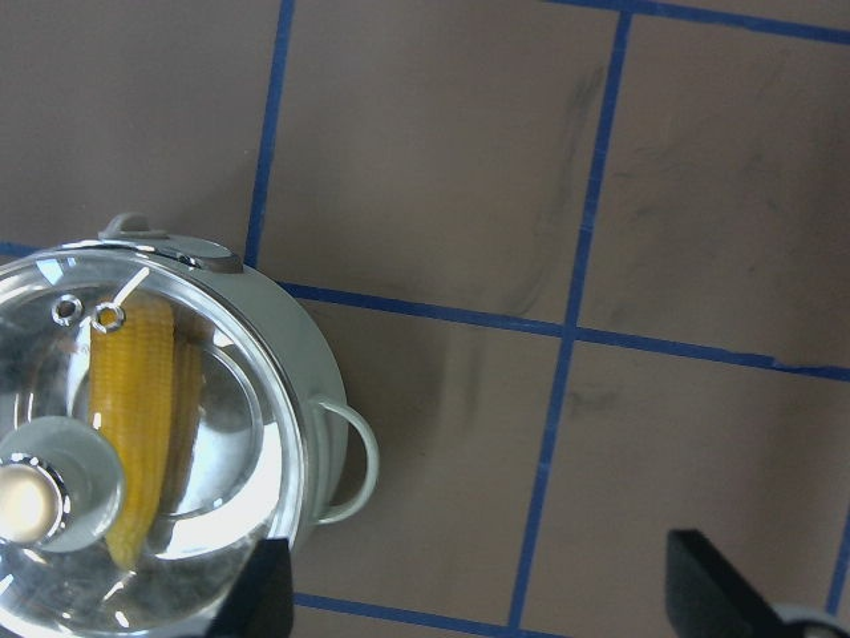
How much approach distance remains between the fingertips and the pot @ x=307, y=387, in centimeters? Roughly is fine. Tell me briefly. Depth-wise, along the approach, the pot @ x=307, y=387 lies in front of the fingers by 20 centimeters.
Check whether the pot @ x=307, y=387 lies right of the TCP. nope
